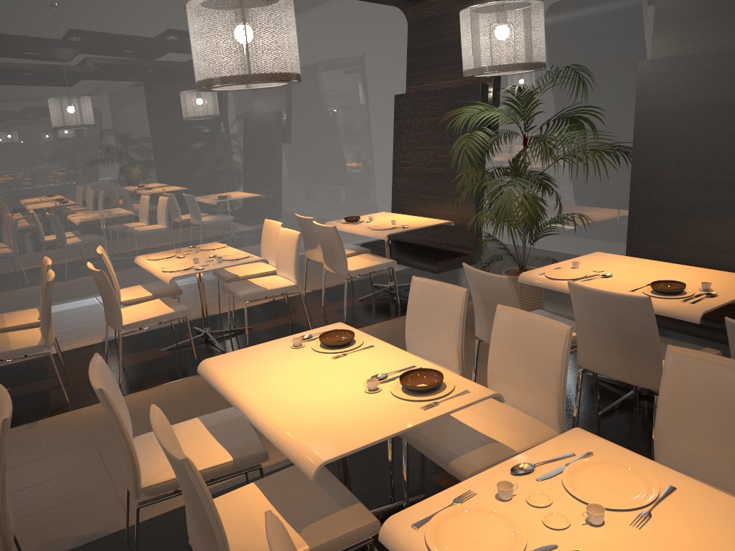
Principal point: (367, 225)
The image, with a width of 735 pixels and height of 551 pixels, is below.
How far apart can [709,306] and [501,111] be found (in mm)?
2951

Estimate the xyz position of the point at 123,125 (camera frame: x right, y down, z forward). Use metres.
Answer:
(-2.71, -1.11, 7.03)

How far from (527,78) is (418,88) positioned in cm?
129

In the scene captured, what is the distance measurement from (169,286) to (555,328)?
381cm

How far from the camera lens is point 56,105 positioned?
6663 mm

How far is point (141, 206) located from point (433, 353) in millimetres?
4949

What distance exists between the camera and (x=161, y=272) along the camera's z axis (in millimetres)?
4856

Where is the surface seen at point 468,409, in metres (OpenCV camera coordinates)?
(0.44, 0.79, 2.74)

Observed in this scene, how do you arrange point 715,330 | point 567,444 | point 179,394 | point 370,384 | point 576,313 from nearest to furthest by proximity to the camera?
point 567,444
point 370,384
point 576,313
point 715,330
point 179,394

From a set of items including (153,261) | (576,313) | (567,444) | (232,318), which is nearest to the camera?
(567,444)

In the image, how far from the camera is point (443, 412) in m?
2.17

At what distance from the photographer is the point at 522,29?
15.0ft

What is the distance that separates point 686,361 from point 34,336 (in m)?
4.07

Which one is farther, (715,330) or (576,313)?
(715,330)

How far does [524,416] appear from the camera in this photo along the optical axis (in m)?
2.65

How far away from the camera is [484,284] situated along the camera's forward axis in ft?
11.4

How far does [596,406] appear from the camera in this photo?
364cm

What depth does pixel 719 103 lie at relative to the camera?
4.03 m

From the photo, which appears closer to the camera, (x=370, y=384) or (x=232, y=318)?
(x=370, y=384)

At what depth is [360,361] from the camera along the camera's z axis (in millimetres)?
2705

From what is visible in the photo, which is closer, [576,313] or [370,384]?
[370,384]

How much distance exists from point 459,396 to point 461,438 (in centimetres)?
31

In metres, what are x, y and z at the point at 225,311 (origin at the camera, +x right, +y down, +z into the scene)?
(-1.40, 0.84, 6.25)
